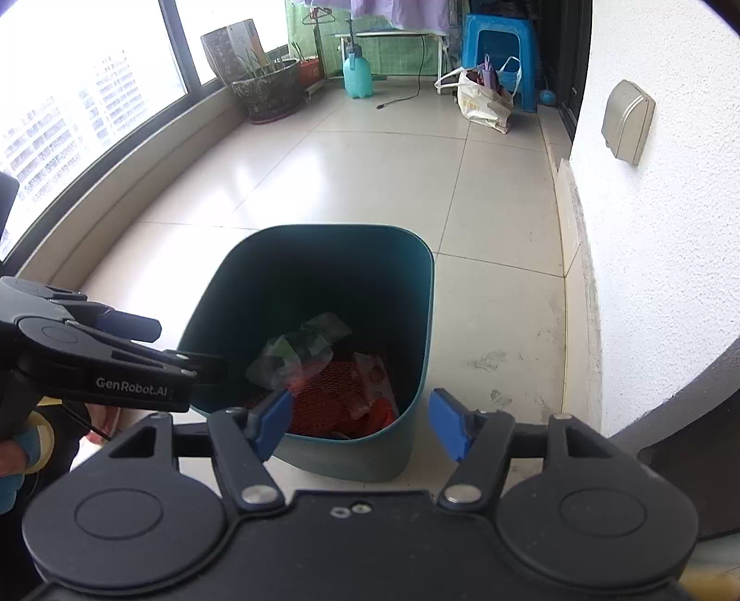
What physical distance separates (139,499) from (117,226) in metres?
1.295

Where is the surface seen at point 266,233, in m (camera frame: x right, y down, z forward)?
(-0.111, -0.094, 0.374)

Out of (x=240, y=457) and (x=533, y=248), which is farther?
(x=533, y=248)

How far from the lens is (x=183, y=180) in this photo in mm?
1129

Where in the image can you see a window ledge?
[116,204]

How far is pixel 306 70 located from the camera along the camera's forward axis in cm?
138.5

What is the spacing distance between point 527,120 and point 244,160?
1.139 metres

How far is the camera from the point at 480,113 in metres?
1.060

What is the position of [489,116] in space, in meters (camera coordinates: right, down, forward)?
(0.464, -0.732, 1.044)

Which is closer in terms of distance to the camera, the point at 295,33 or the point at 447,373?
the point at 447,373

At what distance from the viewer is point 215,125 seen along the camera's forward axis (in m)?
1.279

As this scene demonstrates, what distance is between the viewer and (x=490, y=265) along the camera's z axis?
0.682 metres

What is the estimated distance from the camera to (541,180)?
853 millimetres

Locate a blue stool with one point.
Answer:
[502,51]

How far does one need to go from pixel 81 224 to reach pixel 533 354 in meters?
1.321

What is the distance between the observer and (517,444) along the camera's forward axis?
8.1 cm

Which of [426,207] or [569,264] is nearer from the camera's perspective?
[569,264]

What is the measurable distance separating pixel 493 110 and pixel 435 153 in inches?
13.03

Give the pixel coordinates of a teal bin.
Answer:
(416,370)

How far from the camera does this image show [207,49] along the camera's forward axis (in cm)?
113.1

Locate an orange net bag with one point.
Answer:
(342, 398)

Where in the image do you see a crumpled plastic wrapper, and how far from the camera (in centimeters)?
(296,352), 40.8 centimeters
